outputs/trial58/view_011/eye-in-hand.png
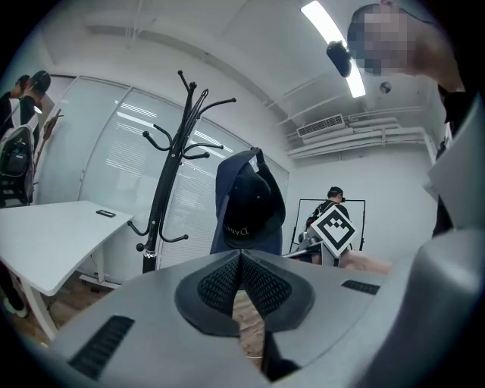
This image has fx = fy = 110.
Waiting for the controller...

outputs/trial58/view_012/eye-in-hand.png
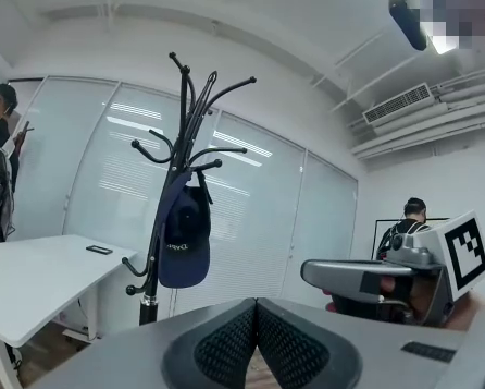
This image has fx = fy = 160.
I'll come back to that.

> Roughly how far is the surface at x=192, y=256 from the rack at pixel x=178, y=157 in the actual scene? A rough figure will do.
24 cm
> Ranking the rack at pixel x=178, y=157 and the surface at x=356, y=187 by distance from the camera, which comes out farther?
the surface at x=356, y=187
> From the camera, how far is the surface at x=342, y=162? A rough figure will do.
190 cm
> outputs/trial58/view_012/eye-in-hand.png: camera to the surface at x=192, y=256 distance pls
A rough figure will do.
37 cm
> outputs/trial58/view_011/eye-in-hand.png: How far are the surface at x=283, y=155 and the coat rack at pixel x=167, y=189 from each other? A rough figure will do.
227 cm
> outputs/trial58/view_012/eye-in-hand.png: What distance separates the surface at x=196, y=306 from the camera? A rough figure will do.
119 cm
